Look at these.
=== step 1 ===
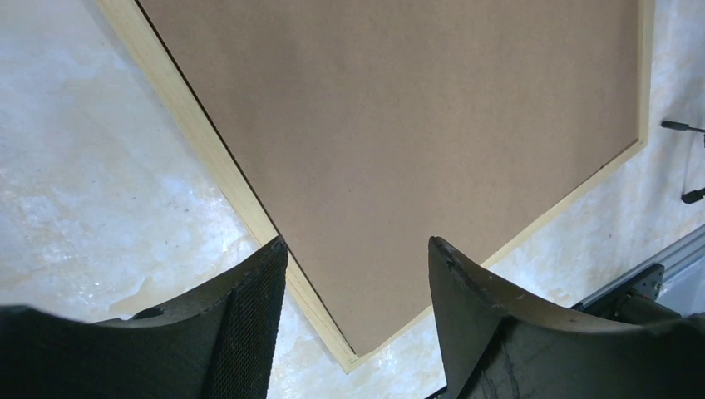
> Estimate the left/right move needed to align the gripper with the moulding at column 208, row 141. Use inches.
4 inches to the left.
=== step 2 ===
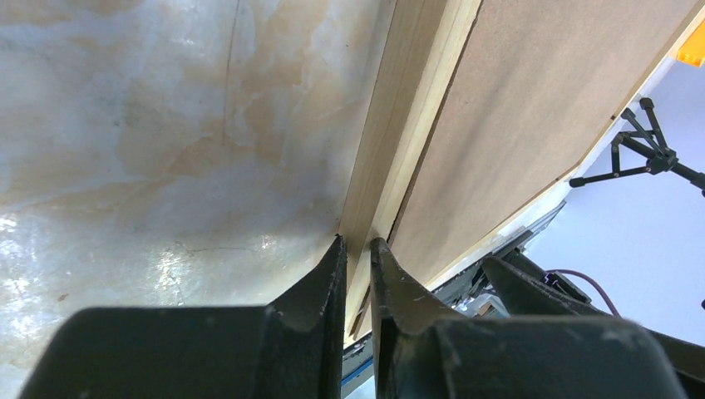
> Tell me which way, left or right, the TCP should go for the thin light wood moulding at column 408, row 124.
Right.
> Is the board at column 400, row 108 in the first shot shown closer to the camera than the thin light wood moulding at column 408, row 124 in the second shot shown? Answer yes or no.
No.
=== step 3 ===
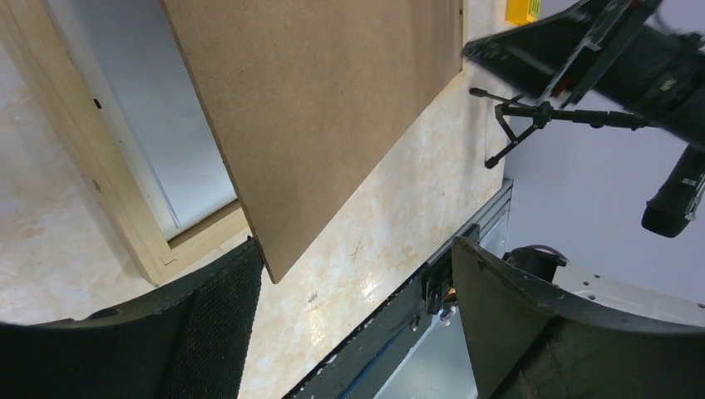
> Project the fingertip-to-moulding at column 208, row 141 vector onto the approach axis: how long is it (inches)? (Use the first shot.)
3 inches.
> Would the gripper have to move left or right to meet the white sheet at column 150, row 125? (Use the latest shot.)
Left.
